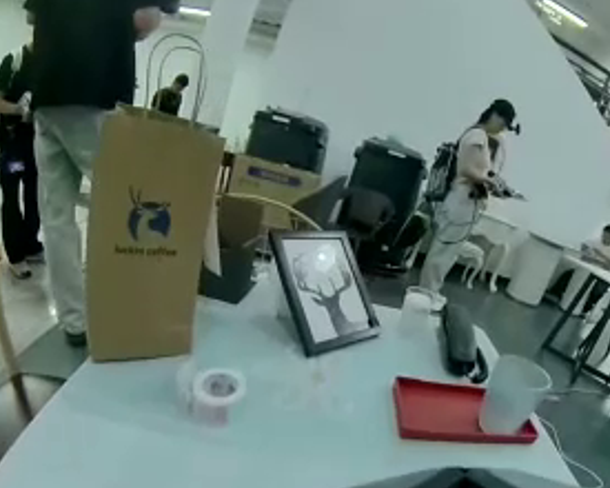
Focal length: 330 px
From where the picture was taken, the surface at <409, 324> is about 0.6 m away.
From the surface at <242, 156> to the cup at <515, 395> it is 2.5 m.
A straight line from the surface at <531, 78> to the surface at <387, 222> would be 2.1 m long.
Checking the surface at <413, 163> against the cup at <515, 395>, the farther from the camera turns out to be the surface at <413, 163>.
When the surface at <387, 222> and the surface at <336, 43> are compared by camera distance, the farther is the surface at <336, 43>.
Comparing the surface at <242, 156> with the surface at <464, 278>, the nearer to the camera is the surface at <242, 156>.
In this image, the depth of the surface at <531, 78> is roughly 2.7 m.
